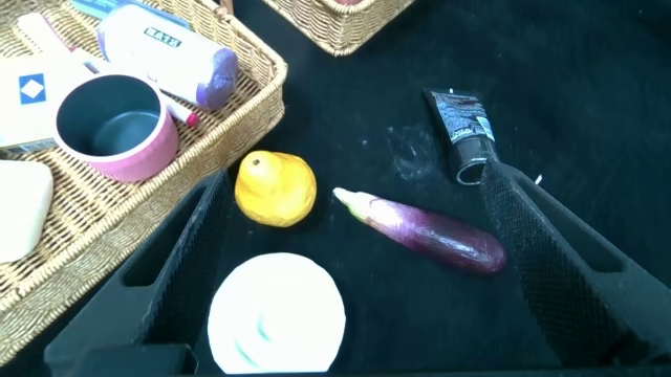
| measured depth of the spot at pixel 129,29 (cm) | 30.6 |
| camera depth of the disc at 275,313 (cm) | 27.8 |
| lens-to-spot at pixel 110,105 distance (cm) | 31.7 |
